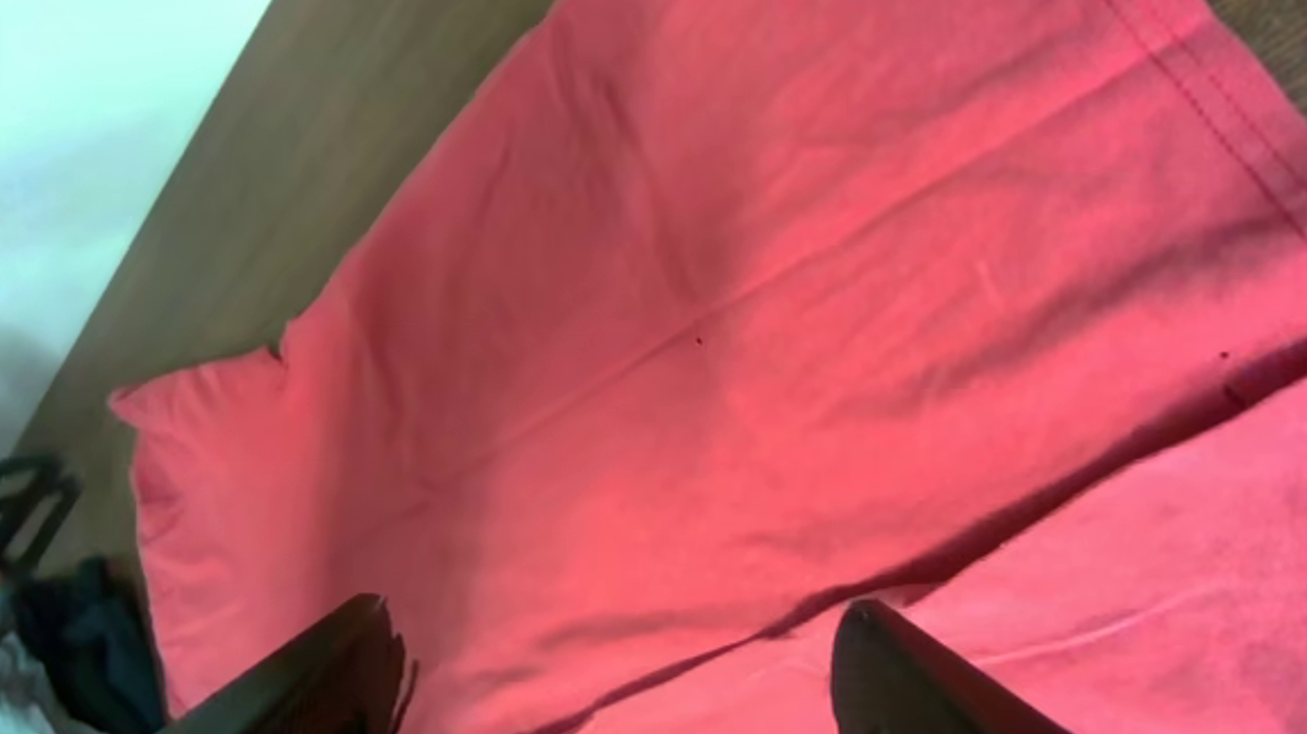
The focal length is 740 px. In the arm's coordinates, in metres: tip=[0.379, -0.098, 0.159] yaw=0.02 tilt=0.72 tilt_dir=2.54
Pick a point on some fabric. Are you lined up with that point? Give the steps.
Fabric: at (855, 239)
Spot straight below the gripper: (924, 461)
Gap right in the image ≈ -0.022 m
Gap up in the image ≈ 0.070 m
Image right, in the arm's axes = (cos(yaw), sin(yaw)) = (cos(0.02), sin(0.02)) = (1.000, 0.020)
Image up, in the arm's axes = (-sin(yaw), cos(yaw)) = (-0.020, 1.000)
Move = gap right × image right + gap up × image up = -0.022 × (1.000, 0.020) + 0.070 × (-0.020, 1.000) = (-0.023, 0.070) m
Target = tip + move = (0.379, -0.098) + (-0.023, 0.070) = (0.356, -0.028) m
Distance to move = √((-0.023)² + 0.070²) = 0.074 m
Lined up (within 0.02 m)? 0.074 ≥ 0.02, so no
